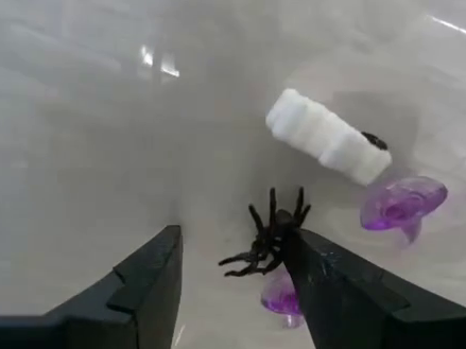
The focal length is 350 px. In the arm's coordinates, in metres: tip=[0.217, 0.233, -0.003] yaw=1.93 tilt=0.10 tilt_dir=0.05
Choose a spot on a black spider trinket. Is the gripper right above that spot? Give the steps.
Black spider trinket: pixel (266, 244)
Where the gripper would land: (245, 245)
Error right in the image ≈ 0.007 m
Error up in the image ≈ 0.001 m
Image right, in the arm's axes = (cos(yaw), sin(yaw)) = (cos(1.93), sin(1.93)) = (-0.352, 0.936)
Image up, in the arm's axes = (-sin(yaw), cos(yaw)) = (-0.936, -0.352)
Move = error right · image right + error up · image up = 0.007 · (-0.352, 0.936) + 0.001 · (-0.936, -0.352) = (-0.003, 0.006) m
Goal = tip + move = (0.217, 0.233) + (-0.003, 0.006) = (0.214, 0.239) m
Length of the move = √((-0.003)² + 0.006²) = 0.007 m
Lined up (within 0.02 m)? 0.007 < 0.02, so yes
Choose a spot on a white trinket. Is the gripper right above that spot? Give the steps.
White trinket: pixel (327, 133)
Where the gripper would land: (245, 245)
Error right in the image ≈ 0.018 m
Error up in the image ≈ 0.039 m
Image right, in the arm's axes = (cos(yaw), sin(yaw)) = (cos(1.93), sin(1.93)) = (-0.352, 0.936)
Image up, in the arm's axes = (-sin(yaw), cos(yaw)) = (-0.936, -0.352)
Move = error right · image right + error up · image up = 0.018 · (-0.352, 0.936) + 0.039 · (-0.936, -0.352) = (-0.043, 0.003) m
Goal = tip + move = (0.217, 0.233) + (-0.043, 0.003) = (0.174, 0.236) m
Length of the move = √((-0.043)² + 0.003²) = 0.043 m
Lined up (within 0.02 m)? 0.043 ≥ 0.02, so no
